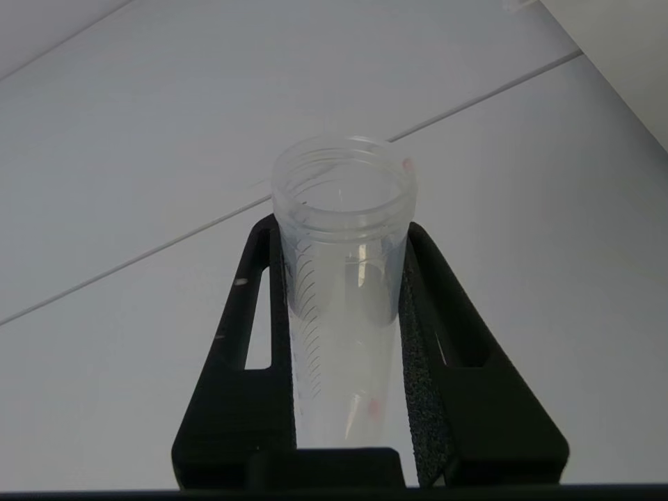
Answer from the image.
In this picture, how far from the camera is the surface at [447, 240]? The depth of the surface at [447, 240] is 36 centimeters.
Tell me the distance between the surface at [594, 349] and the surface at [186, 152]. The distance separating the surface at [594, 349] and the surface at [186, 152] is roughly 40 centimeters.
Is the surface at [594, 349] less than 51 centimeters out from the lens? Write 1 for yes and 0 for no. 1
